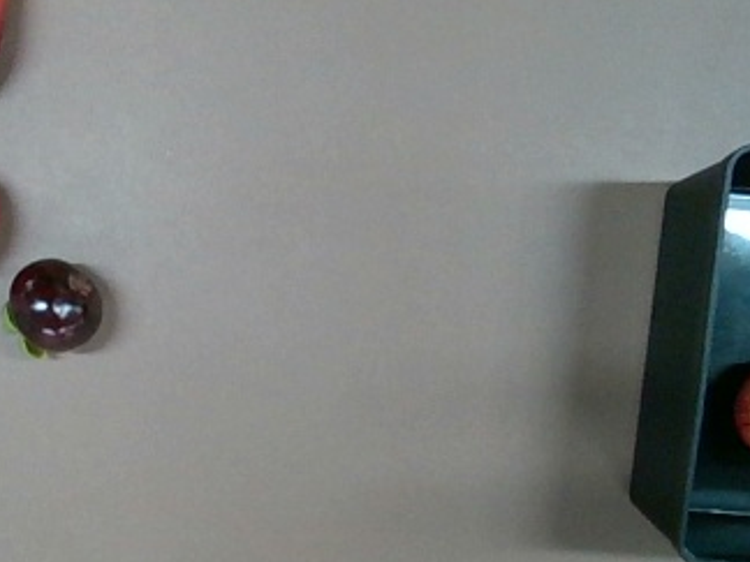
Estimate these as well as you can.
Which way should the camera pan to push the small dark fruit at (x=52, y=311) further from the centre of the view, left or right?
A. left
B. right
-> B. right
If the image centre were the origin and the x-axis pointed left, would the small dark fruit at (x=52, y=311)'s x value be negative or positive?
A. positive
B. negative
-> A. positive
